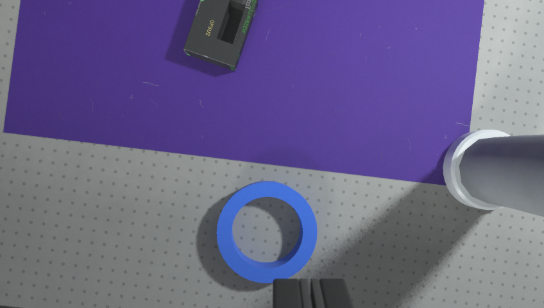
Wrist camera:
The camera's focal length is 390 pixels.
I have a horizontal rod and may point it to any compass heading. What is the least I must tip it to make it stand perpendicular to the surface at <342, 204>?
approximately 90 deg

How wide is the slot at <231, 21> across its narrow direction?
approximately 18 mm

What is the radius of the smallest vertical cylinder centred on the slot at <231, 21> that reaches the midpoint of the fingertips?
approximately 185 mm

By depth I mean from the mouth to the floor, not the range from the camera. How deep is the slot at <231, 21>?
approximately 19 mm

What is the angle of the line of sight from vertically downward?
approximately 4 deg

